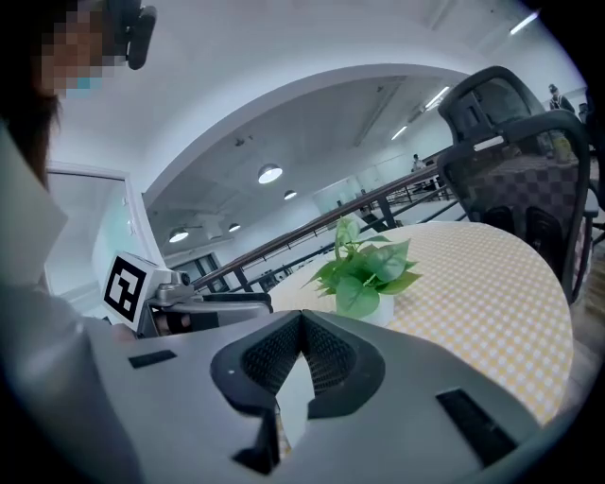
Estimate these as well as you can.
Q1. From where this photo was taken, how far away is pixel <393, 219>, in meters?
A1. I'd estimate 0.979m.

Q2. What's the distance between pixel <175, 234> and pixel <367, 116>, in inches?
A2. I'd say 242.0in.

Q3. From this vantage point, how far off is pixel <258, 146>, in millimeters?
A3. Roughly 2929mm.

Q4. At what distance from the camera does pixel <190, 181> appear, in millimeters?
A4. Estimated at 2731mm.

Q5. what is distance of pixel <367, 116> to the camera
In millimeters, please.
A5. Close to 3277mm.

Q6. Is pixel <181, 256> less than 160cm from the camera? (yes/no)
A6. no

